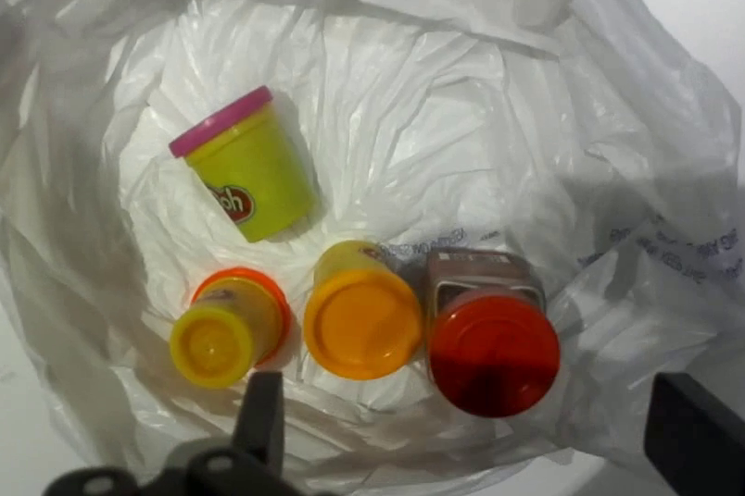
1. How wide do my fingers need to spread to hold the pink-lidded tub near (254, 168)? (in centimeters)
4.2 cm
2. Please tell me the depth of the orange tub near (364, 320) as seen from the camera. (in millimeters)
277 mm
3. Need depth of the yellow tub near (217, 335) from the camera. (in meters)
0.292 m
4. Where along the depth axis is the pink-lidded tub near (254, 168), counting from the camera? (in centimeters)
28.6 cm
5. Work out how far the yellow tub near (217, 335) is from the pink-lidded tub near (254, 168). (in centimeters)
7.3 cm
